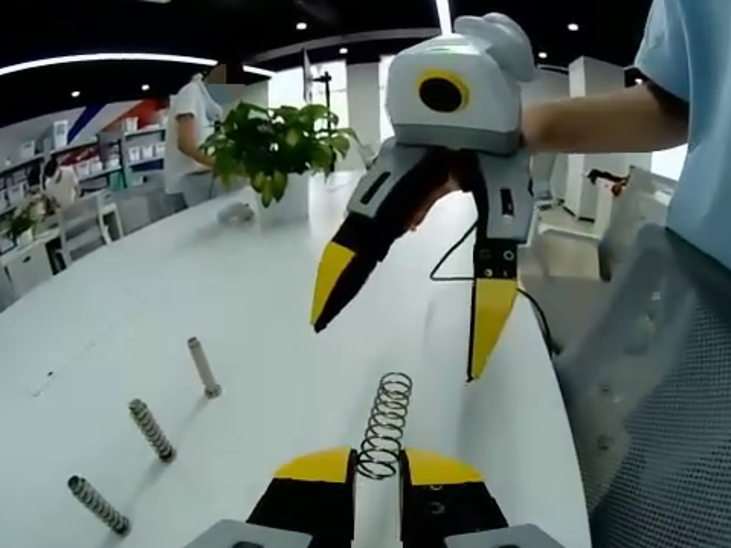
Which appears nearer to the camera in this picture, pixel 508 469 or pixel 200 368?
pixel 508 469

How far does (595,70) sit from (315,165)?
449.2 cm

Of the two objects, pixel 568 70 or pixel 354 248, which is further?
pixel 568 70

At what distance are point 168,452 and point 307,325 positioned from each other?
21.0cm

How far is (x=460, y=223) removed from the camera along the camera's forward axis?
745 mm

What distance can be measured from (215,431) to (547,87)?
5785 mm

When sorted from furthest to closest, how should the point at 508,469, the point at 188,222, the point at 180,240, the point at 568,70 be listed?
1. the point at 568,70
2. the point at 188,222
3. the point at 180,240
4. the point at 508,469

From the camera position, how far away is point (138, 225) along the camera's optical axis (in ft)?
6.94

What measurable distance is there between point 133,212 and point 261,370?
256.3 centimetres

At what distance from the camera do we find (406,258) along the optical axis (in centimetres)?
54.4

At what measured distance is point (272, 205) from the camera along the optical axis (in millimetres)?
768

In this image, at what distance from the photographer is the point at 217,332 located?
358mm

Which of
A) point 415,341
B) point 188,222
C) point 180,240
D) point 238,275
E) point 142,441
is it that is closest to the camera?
point 142,441

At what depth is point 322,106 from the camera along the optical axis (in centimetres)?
69.2

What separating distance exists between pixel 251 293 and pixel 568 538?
1.504 feet

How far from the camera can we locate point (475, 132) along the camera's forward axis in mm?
160

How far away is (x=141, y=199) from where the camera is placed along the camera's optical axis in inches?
84.86

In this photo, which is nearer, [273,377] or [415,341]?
[273,377]

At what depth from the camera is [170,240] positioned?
0.79 metres

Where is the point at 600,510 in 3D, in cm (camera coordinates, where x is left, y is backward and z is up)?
(-17.4, -14.1, -17.3)

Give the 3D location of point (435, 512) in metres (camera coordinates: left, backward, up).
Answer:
(-0.016, -0.060, -0.056)

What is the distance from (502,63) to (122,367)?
1.466 feet

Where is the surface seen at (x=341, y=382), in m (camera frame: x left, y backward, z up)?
(0.022, -0.274, -0.096)
